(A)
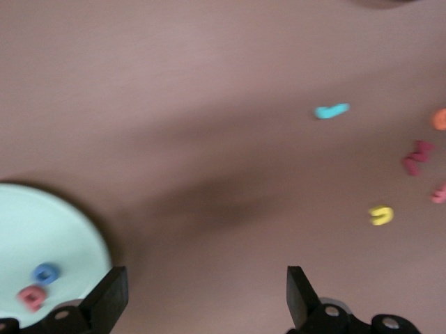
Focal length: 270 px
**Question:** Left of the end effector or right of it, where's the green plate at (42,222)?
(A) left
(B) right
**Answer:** (A)

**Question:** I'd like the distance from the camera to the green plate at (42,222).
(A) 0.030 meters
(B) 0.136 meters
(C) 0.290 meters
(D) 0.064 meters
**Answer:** (C)

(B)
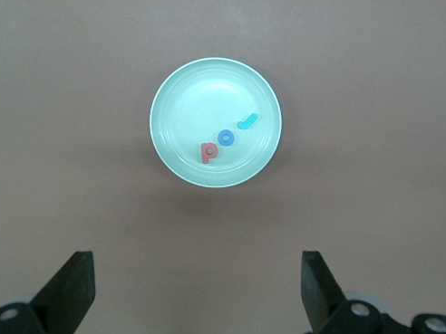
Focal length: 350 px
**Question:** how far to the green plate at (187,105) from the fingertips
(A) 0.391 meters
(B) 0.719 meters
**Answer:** (A)

